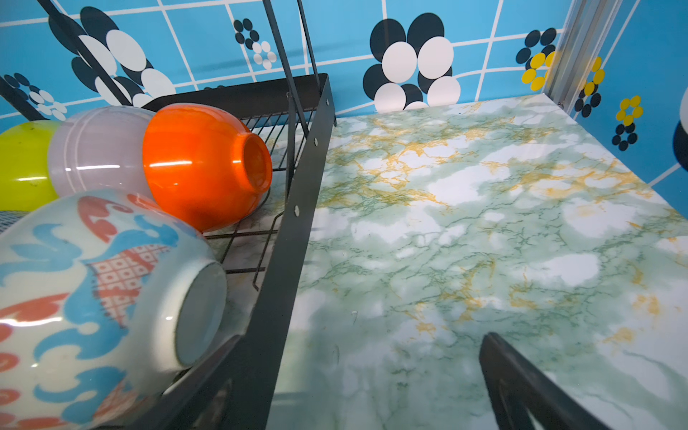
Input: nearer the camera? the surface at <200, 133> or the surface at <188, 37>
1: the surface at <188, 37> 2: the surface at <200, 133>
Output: 2
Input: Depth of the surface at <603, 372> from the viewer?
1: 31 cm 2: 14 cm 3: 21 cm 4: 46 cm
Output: 2
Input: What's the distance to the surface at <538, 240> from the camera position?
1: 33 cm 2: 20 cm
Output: 2
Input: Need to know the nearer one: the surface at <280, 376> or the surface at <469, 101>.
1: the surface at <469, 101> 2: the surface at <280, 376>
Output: 2
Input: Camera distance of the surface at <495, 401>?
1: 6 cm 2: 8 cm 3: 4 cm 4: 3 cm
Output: 2
